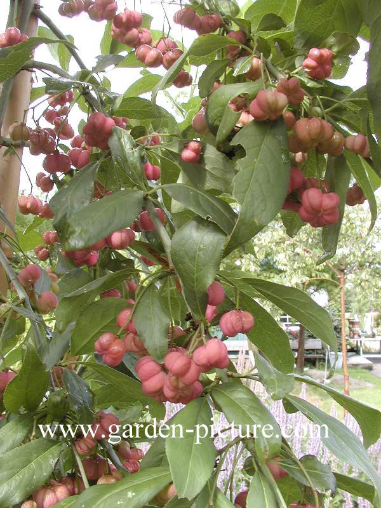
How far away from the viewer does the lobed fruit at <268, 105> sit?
About 35.9 cm.
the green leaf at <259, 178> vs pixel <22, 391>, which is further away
Pixel <22, 391>.
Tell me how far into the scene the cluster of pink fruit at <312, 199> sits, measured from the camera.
About 38.3 cm.
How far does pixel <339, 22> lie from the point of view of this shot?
About 38.7 cm.
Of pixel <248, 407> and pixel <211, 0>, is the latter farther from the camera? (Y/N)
Y.
